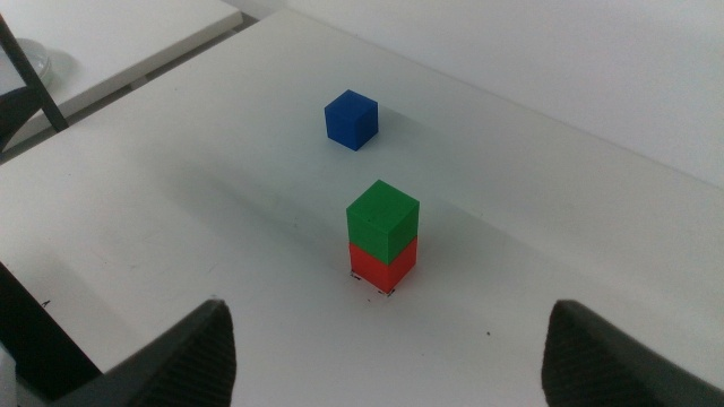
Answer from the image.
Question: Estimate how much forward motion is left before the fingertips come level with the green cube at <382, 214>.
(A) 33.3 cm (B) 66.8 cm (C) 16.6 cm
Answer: A

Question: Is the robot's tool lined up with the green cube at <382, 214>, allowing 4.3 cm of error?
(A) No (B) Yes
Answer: A

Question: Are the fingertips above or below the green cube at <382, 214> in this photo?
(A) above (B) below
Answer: B

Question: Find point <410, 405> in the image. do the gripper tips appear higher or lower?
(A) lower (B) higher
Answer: B

